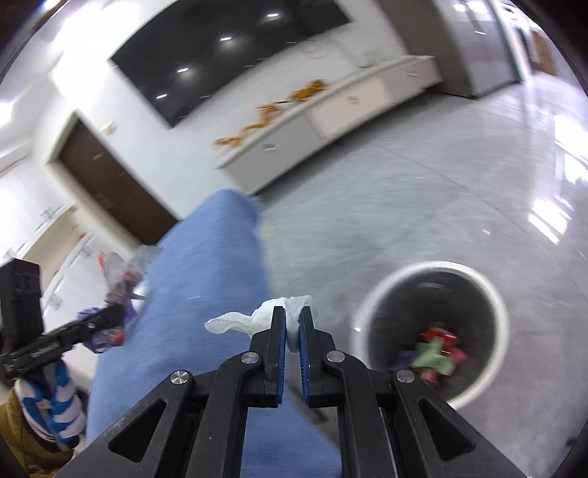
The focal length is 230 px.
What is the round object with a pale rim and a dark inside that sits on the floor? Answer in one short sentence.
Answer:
It is an open round bin or basket with a few colourful items inside.
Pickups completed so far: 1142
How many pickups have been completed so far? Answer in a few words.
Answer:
1142 pickups
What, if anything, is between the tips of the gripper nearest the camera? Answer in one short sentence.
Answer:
A crumpled white scrap, like tissue or thin plastic, is between the tips.
dist point [472, 306] to the white scrap at [257, 316]? (in meters)
Answer:
approx. 0.378 m
Depth of the white scrap at [257, 316] from the viewer? (in meters)
Answer:
approx. 0.130 m
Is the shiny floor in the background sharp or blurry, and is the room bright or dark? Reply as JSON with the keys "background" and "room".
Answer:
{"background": "blurry", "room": "bright"}
